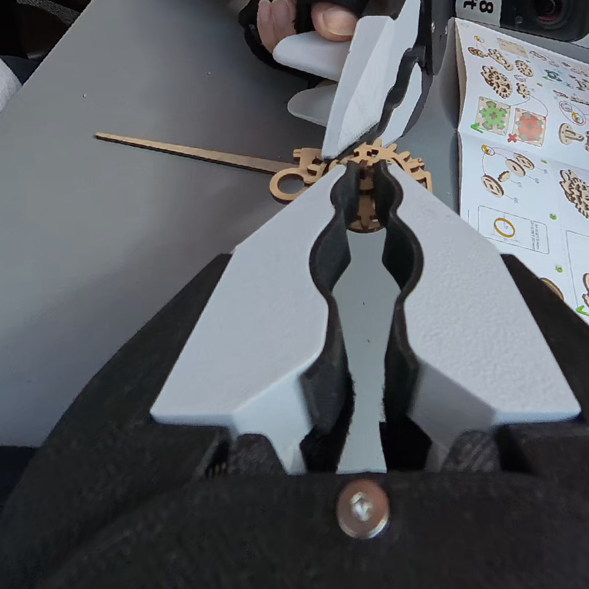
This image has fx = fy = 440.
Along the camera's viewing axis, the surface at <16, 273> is 20.2 cm out.
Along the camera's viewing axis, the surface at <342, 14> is 16.9 cm out.
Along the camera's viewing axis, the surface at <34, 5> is 92.7 cm out.
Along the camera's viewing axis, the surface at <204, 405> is 7.3 cm out.
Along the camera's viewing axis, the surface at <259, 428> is 7.3 cm out.
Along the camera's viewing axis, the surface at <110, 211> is 21.8 cm out.
